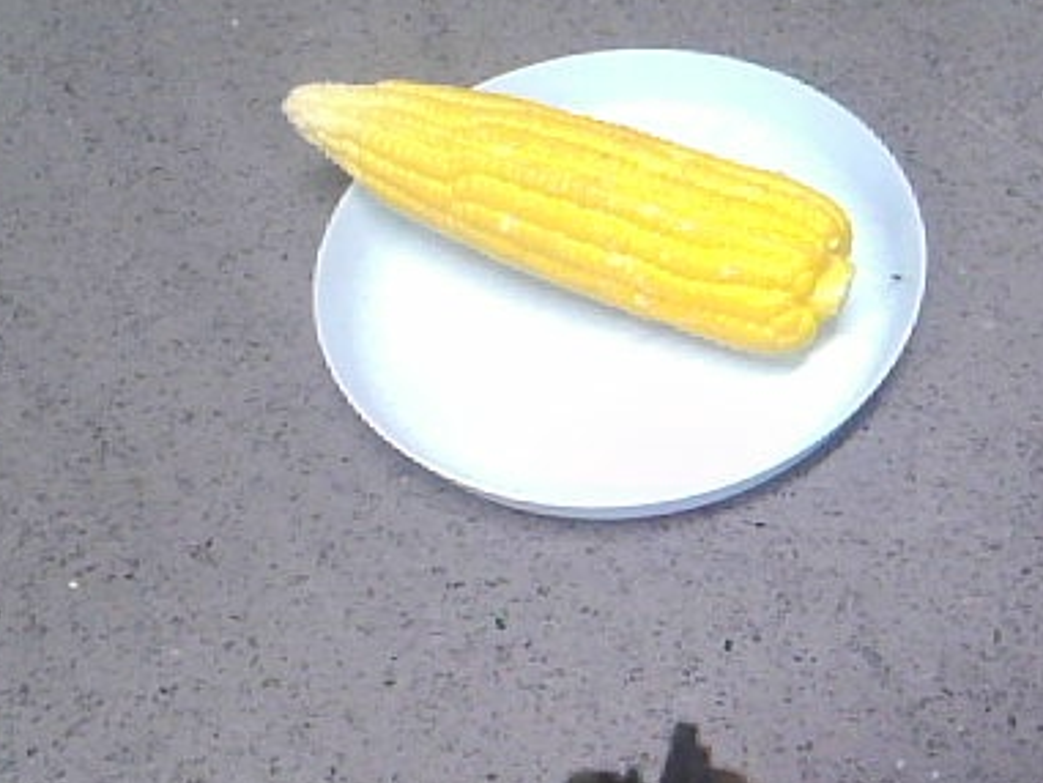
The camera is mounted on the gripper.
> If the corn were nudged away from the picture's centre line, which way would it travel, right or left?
right
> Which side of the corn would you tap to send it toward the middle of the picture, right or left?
right
